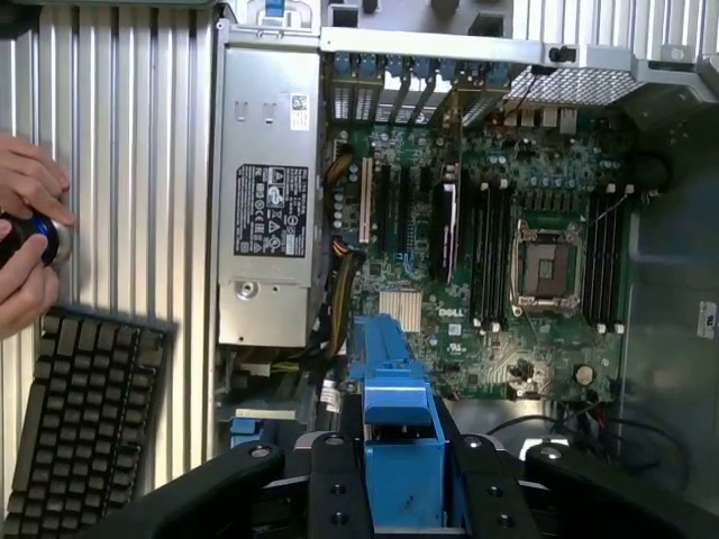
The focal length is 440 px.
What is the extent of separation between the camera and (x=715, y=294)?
1.189 feet

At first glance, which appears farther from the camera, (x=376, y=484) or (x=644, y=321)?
(x=644, y=321)

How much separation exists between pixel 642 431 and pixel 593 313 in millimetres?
126

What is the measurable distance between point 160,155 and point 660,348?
54.8 cm

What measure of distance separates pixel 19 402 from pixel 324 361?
356mm

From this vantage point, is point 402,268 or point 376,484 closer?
point 376,484

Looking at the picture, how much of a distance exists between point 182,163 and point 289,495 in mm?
452

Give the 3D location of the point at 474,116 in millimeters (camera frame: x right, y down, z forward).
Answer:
(109, -150, 416)

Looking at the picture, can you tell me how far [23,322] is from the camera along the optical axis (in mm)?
425

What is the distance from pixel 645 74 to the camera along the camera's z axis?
1.087 ft

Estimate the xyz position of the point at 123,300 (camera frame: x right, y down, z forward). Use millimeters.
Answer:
(-259, 28, 482)

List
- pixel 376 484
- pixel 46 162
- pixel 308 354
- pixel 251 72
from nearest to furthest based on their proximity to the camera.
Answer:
pixel 376 484 → pixel 251 72 → pixel 308 354 → pixel 46 162

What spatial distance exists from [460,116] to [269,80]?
0.18 meters

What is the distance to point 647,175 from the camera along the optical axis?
449 mm

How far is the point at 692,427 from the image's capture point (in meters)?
0.38

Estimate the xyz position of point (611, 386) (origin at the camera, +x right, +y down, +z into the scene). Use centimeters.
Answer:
(27.9, 12.4, 48.3)

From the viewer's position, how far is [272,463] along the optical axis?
9.8 centimetres

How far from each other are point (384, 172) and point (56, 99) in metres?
0.36

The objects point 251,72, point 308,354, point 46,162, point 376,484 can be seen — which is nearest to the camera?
point 376,484

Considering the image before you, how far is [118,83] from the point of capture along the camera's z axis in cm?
46.8

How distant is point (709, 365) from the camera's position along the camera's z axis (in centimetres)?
36.5

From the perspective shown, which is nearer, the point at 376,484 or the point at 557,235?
the point at 376,484

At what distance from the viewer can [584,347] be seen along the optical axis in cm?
48.2
